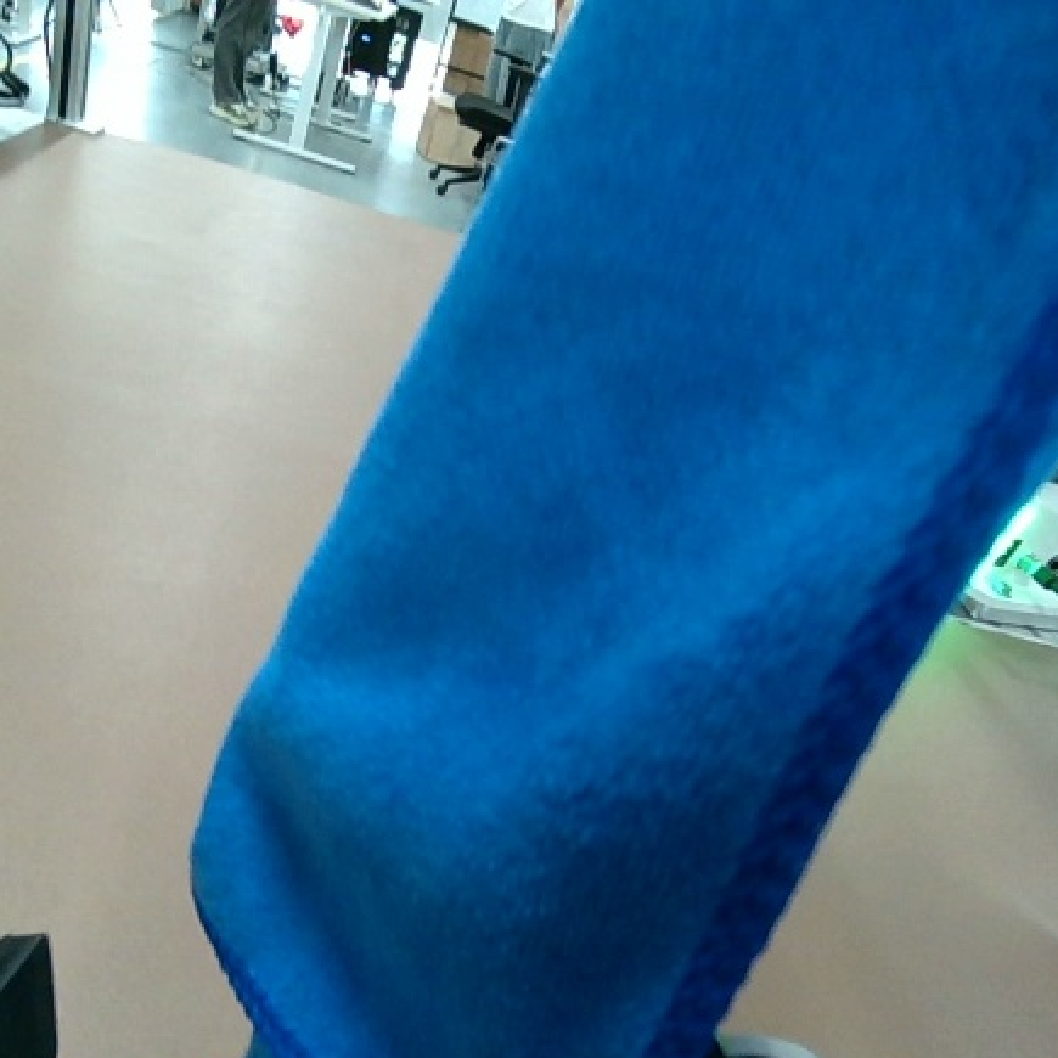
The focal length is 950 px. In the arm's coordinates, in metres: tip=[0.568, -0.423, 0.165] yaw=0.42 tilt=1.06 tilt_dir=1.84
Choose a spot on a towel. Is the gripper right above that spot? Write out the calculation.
Towel: at (808, 273)
Spot straight below the gripper: (337, 950)
Offset right in the image ≈ 0.017 m
Offset up in the image ≈ -0.009 m, after correcting for the viewing angle (in raw pixels, the point is above the landing spot)
Image right, in the arm's axes = (cos(yaw), sin(yaw)) = (cos(0.42), sin(0.42)) = (0.913, 0.408)
Image up, in the arm's axes = (-sin(yaw), cos(yaw)) = (-0.408, 0.913)
Move = offset right · image right + offset up · image up = 0.017 · (0.913, 0.408) + (-0.009) · (-0.408, 0.913) = (0.019, -0.001) m
Target = tip + move = (0.568, -0.423) + (0.019, -0.001) = (0.587, -0.424) m
Length of the move = √(0.019² + (-0.001)²) = 0.019 m
Lined up (within 0.02 m)? 0.019 < 0.02, so yes
